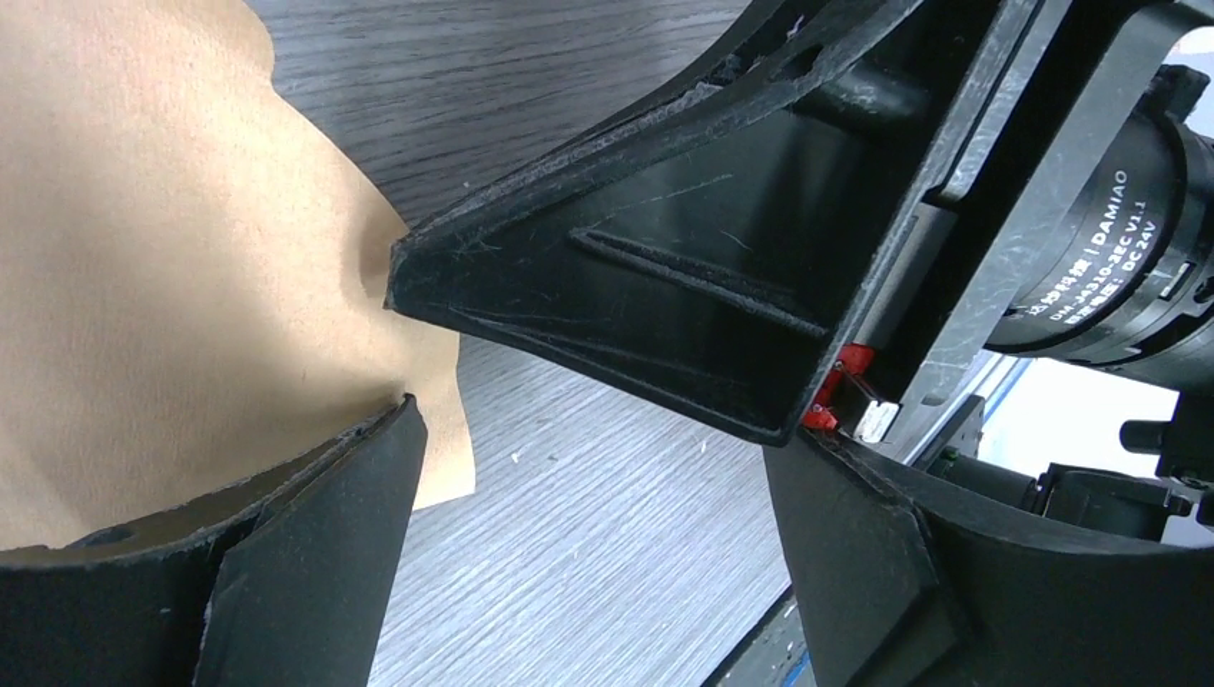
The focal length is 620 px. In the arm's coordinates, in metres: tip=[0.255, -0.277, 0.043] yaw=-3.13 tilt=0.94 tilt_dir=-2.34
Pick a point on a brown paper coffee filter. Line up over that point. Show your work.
Brown paper coffee filter: at (204, 347)
Spot straight below the gripper: (508, 387)
Offset right in the image ~ -0.072 m
Offset up in the image ~ 0.025 m
Image right, in the arm's axes = (cos(yaw), sin(yaw)) = (cos(-3.13), sin(-3.13)) = (-1.000, -0.012)
Image up, in the arm's axes = (-sin(yaw), cos(yaw)) = (0.012, -1.000)
Move = offset right * image right + offset up * image up = -0.072 * (-1.000, -0.012) + 0.025 * (0.012, -1.000) = (0.072, -0.024) m
Target = tip + move = (0.255, -0.277) + (0.072, -0.024) = (0.327, -0.301) m
Distance to move = sqrt(0.072**2 + (-0.024)**2) = 0.076 m
Lined up before the move (within 0.02 m)? 0.076 >= 0.02, so no
